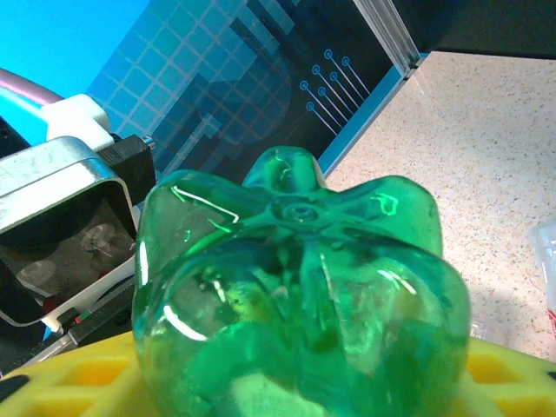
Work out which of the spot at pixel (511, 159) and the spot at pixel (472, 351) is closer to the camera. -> The spot at pixel (472, 351) is closest.
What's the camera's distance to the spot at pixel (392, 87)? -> The depth is 71.0 cm.
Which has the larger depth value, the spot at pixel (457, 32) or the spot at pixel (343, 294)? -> That's the spot at pixel (457, 32).
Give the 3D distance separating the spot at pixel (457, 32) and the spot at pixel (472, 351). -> Just about 64.3 cm.
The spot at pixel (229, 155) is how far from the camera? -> About 64.0 cm.
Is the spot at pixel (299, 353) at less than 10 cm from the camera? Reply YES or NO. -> YES.
